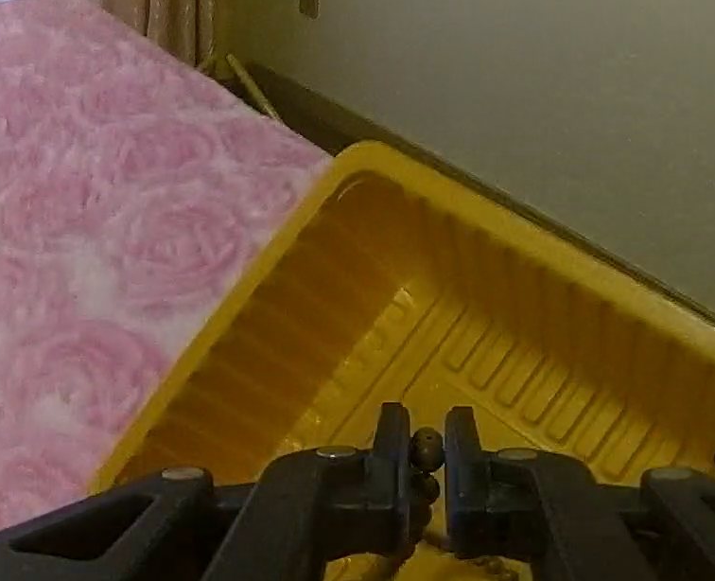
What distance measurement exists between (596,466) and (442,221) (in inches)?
4.80

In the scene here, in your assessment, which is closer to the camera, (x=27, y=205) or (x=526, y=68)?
(x=27, y=205)

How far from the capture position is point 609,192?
1.39 metres

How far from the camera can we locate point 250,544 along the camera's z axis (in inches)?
3.06

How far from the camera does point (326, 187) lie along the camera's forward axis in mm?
309

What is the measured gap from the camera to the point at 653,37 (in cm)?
116.4

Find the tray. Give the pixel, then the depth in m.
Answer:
(543, 331), 0.289 m

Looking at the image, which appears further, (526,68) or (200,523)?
(526,68)

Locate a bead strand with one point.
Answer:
(426,449)

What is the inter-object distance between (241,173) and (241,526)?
1.770ft

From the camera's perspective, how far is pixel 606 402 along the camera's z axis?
279 millimetres

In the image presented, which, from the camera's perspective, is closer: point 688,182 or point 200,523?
point 200,523

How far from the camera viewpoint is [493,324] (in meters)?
0.32

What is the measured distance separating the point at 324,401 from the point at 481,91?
1348 mm

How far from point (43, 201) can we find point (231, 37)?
1642mm

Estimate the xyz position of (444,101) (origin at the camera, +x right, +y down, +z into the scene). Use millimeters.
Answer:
(205, -456, 1655)

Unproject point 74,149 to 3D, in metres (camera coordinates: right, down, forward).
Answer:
(-0.280, -0.133, 0.644)

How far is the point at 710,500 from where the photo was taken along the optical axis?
8.1cm

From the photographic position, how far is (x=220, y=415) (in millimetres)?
311
